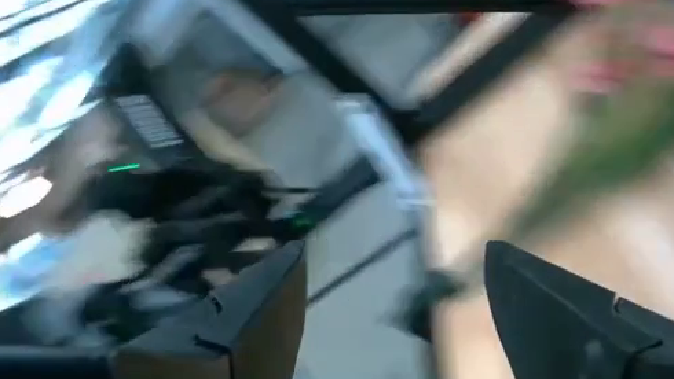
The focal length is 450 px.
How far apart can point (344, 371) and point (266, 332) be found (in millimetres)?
344

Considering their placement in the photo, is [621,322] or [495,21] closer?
[621,322]

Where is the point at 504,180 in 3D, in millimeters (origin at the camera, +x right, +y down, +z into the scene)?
(143, -8, 378)

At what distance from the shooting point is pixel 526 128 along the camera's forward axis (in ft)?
1.304

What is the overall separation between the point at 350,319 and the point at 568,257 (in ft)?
0.723

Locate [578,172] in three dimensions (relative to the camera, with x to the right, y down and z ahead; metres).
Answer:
(0.164, -0.012, 0.298)

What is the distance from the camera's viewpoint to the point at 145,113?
607 millimetres

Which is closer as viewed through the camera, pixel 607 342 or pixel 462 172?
pixel 607 342

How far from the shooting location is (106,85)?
0.603 meters

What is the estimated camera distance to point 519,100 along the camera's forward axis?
432 mm

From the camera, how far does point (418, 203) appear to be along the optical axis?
0.463 meters

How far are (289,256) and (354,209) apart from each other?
485 millimetres

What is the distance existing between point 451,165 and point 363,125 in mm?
110

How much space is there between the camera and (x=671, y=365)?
5.1cm

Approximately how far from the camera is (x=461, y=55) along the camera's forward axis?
562 mm

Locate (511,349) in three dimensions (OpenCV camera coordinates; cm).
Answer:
(3.6, 3.3, 9.1)

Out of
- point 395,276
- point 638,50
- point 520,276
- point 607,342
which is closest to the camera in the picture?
point 607,342

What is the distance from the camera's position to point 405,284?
396mm

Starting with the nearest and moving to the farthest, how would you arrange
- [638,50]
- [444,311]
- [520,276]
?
[520,276]
[638,50]
[444,311]

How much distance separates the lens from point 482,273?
13.12 inches

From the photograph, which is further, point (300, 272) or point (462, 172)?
point (462, 172)

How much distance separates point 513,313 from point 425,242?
0.328 meters

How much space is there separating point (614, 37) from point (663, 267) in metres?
0.178
